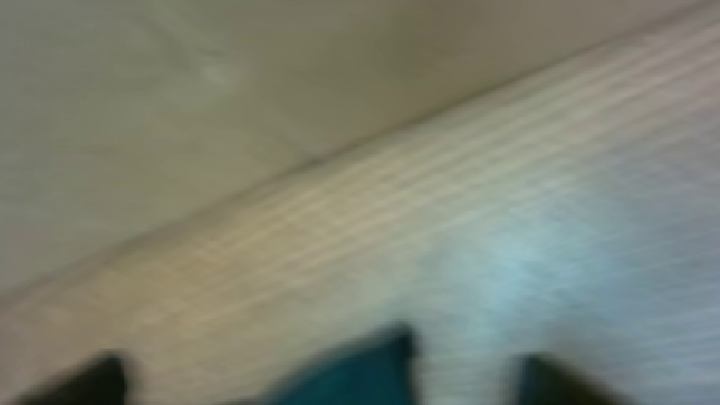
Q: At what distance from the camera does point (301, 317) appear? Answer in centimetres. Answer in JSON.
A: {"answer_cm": 27.8}
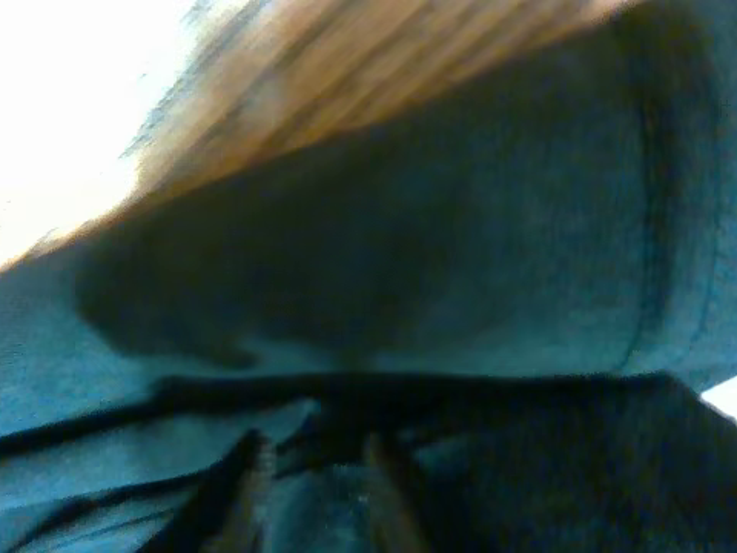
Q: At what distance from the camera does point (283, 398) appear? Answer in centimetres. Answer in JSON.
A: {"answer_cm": 11.2}
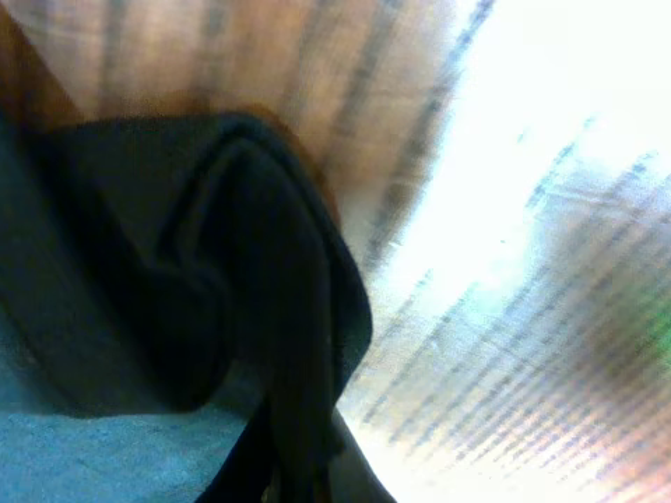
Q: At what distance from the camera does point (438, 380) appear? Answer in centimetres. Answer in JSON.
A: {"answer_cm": 9.4}
